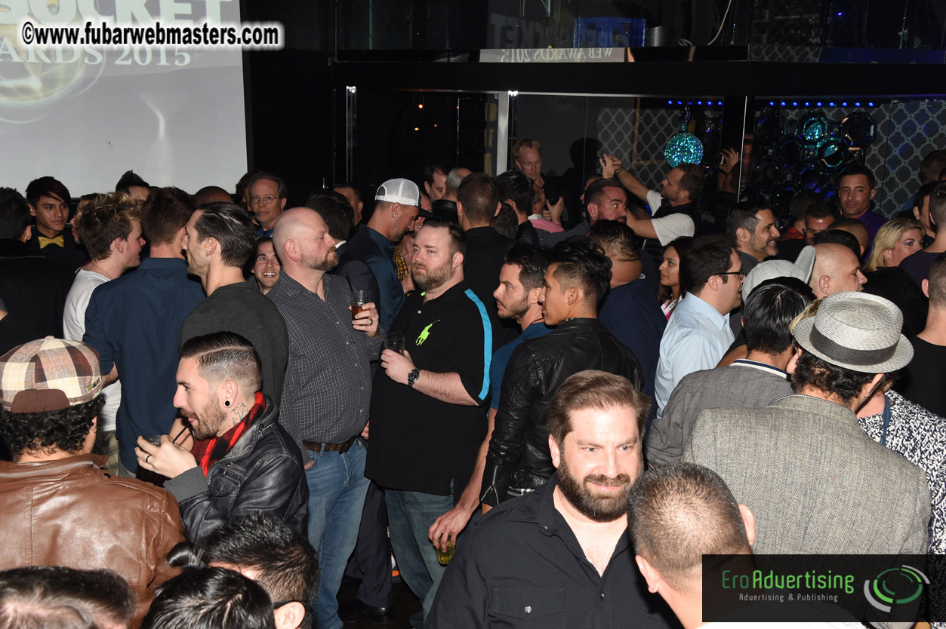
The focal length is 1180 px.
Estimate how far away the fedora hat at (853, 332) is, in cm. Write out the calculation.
Edge pixels: (797, 321), (913, 354)
Real size ≈ 24.7 cm
Size in the image = √((913 - 797)² + (354 - 321)²) = 121 px
Depth = focal length · real size / size in the image = 1180 · 24.7 / 121 = 240.9 cm
